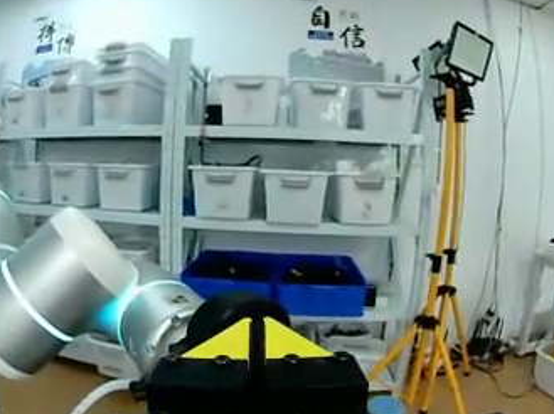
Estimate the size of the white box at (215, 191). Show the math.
Real span ≈ 25.1 cm
Edge pixels: (195, 191), (252, 193)
Apparent span = √((252 − 195)² + (193 − 191)²) = 57 px
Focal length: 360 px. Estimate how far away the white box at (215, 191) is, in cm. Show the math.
Distance from the camera = focal length × real span / apparent span = 360 × 25.1 / 57 = 158.5 cm
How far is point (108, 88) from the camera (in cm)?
159.4
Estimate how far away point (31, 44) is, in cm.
214.9
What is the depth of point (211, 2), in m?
2.069
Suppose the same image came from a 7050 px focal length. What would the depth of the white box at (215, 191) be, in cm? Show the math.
Distance from the camera = focal length × real span / apparent span = 7050 × 25.1 / 57 = 3104.5 cm
